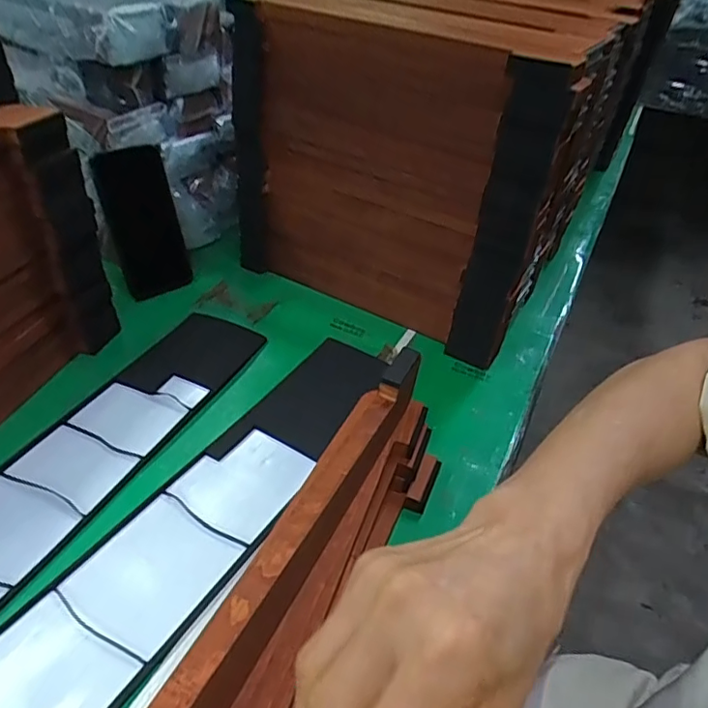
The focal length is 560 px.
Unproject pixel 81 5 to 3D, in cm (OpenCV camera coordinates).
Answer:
(-26.8, -34.3, 55.4)

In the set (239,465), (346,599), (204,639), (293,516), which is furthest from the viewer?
(239,465)

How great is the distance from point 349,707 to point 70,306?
483 mm

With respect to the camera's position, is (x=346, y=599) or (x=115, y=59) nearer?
(x=346, y=599)

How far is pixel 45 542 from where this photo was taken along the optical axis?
413 mm

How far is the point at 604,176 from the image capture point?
3.479 feet

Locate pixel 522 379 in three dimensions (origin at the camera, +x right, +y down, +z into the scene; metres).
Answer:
(0.183, 0.028, 0.610)

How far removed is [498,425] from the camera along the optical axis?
55.6 centimetres

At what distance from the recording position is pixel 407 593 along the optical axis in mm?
184

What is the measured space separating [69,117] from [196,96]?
149 millimetres

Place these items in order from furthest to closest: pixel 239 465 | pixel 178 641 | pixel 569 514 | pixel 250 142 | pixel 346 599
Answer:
pixel 250 142 → pixel 239 465 → pixel 178 641 → pixel 569 514 → pixel 346 599

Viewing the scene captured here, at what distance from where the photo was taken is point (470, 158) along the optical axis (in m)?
0.538

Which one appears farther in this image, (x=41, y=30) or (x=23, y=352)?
(x=41, y=30)

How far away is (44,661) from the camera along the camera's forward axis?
1.164 feet

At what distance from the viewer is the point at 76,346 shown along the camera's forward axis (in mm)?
564

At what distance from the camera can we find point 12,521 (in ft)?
1.388

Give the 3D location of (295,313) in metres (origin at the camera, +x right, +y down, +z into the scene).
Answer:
(-0.069, -0.047, 0.659)

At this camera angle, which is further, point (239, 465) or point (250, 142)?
point (250, 142)

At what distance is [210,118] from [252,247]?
0.169m

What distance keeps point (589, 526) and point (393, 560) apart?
0.277 feet

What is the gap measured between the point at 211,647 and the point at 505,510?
0.144 m

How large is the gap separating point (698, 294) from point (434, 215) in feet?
6.555

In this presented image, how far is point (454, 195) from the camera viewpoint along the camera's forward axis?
0.552 metres
